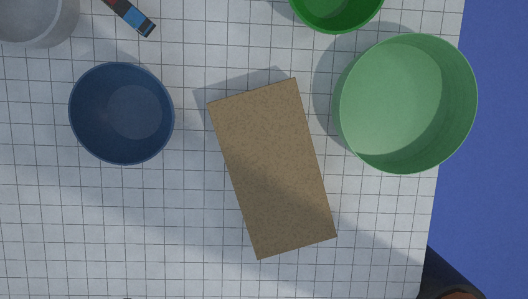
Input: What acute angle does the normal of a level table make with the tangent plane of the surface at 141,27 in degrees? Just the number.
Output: 89
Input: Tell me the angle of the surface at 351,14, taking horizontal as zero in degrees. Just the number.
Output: 55
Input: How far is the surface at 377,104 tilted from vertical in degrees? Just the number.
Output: 90
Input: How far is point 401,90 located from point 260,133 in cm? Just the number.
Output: 16.7
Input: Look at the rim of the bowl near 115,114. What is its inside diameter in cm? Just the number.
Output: 9.6
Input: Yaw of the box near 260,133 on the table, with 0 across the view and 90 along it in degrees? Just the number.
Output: 74
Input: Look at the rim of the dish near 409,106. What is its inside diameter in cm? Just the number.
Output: 13.8
